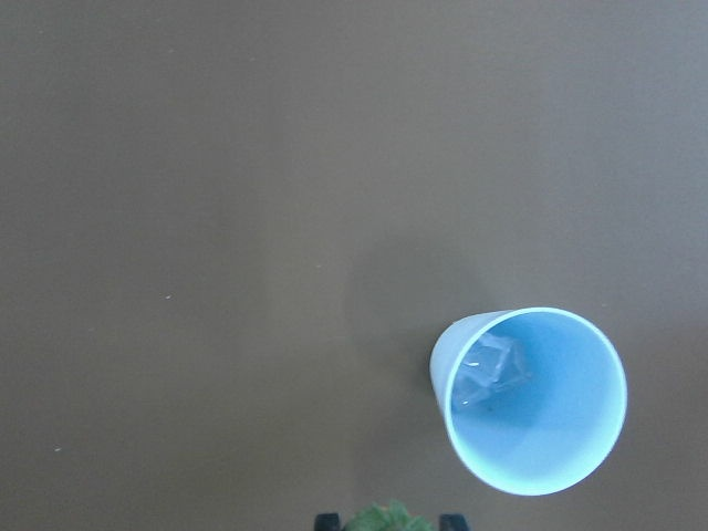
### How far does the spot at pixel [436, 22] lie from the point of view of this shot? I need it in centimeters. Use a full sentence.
The photo places the spot at pixel [436, 22] at a depth of 29.2 cm.

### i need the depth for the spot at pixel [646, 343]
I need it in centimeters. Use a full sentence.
Seen from the camera, the spot at pixel [646, 343] lies at a depth of 29.9 cm.

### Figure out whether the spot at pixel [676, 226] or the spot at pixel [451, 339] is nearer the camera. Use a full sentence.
Between the spot at pixel [451, 339] and the spot at pixel [676, 226], the one closer to the camera is the spot at pixel [451, 339].

